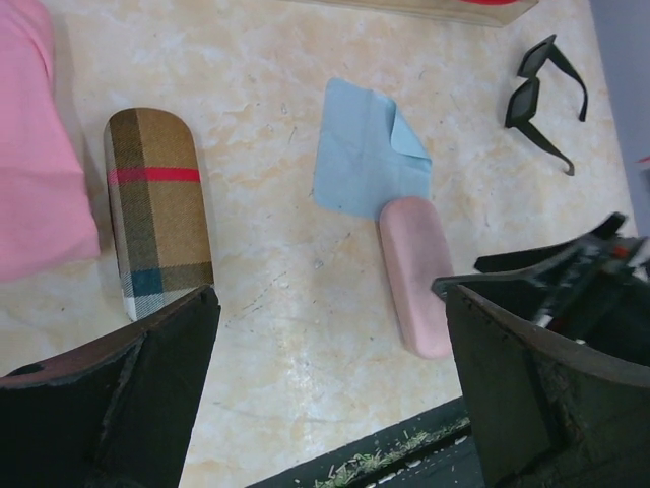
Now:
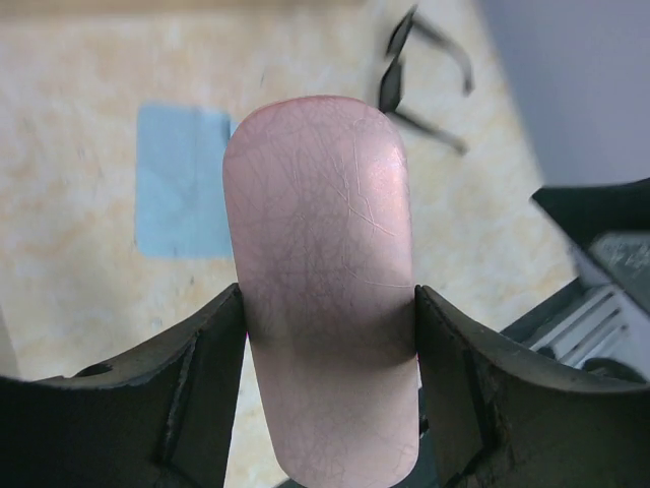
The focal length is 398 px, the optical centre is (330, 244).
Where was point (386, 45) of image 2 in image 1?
[519, 66]
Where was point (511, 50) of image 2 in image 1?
[622, 89]
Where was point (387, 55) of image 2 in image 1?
[519, 75]
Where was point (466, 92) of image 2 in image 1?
[579, 120]
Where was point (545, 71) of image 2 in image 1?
out of view
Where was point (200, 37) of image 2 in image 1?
[379, 30]
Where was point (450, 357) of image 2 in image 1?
on the gripper
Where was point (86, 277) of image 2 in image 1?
[275, 212]
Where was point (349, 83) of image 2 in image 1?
[486, 93]
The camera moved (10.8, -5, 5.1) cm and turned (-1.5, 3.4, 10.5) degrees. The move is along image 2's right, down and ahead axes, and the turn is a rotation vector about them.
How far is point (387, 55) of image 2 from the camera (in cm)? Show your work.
In image 1: (519, 75)
Lens distortion: small
Corrected for the turn = (519, 75) rotated by (1.5, -3.4, -10.5) degrees = (459, 37)
Disparity in x = 459 − 387 = 72 px
Pixels from centre = 459 − 330 = 129 px
Depth = (focal length × move right − pixels from centre × move ahead) / disparity = (398 × 10.8 − 129 × 5.1) / 72 = (4298.4 − 657.9) / 72 = 3640.5 / 72 = 50.6 cm
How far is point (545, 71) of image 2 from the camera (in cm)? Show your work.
In image 1: out of view, so can't triangulate
Depth by eye ≈ 64.1 cm
